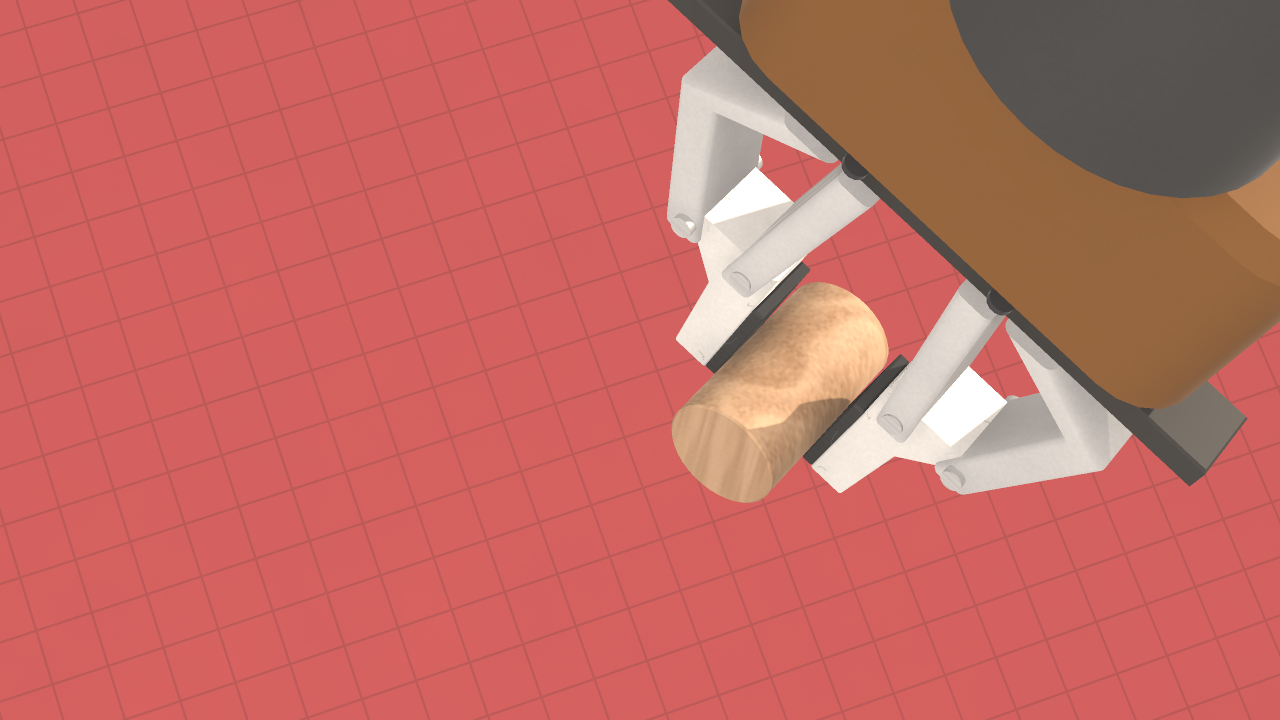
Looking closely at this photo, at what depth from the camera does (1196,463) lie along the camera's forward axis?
0.448 metres

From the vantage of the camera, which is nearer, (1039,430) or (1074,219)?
(1074,219)

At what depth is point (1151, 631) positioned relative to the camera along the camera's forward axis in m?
1.452

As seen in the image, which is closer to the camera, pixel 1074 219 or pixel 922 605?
pixel 1074 219

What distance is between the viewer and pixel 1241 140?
38.4 cm

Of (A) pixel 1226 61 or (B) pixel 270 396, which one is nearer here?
(A) pixel 1226 61

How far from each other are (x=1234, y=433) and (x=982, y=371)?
3.395 feet

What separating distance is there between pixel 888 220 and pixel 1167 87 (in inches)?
44.65

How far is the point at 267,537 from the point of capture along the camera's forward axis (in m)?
1.424

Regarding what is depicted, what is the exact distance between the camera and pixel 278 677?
1.404 m

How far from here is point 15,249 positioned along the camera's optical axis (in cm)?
145.6

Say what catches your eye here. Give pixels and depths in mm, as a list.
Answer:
- cylinder (780,392): 502 mm

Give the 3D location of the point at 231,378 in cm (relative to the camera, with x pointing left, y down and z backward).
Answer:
(22.6, 1.0, -144.6)

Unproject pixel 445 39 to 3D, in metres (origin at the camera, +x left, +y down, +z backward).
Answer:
(0.112, -0.185, -1.512)

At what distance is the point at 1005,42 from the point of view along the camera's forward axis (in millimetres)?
387

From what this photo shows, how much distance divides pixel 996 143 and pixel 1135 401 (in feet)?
0.173

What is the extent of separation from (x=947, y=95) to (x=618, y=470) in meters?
1.036

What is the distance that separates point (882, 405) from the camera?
1.600 feet
